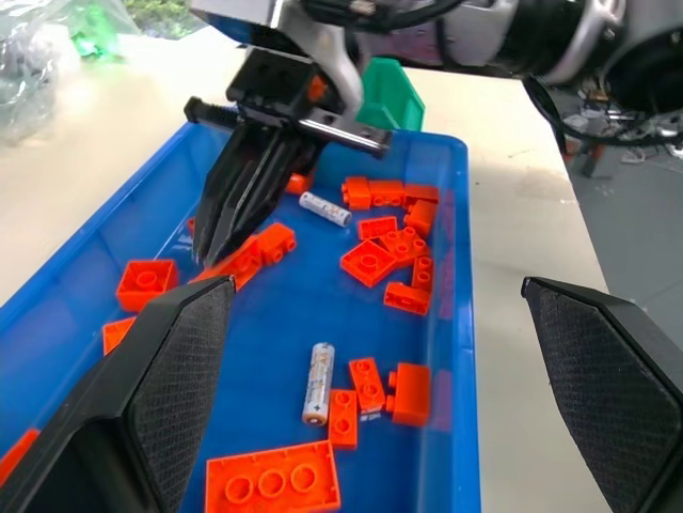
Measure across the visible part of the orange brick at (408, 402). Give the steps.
Real size ~ 3.3 cm
Edge pixels: (408, 363), (408, 424)
Apparent size = 424 - 363 = 61 px
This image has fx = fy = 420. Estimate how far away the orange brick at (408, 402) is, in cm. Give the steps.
Depth = focal length * real size / apparent size = 420 * 3.3 / 61 = 22.7 cm
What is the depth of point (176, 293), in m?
0.082
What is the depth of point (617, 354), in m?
0.067
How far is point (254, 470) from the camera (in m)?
0.193
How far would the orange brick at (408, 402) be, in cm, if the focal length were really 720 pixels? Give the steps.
Depth = focal length * real size / apparent size = 720 * 3.3 / 61 = 39.0 cm
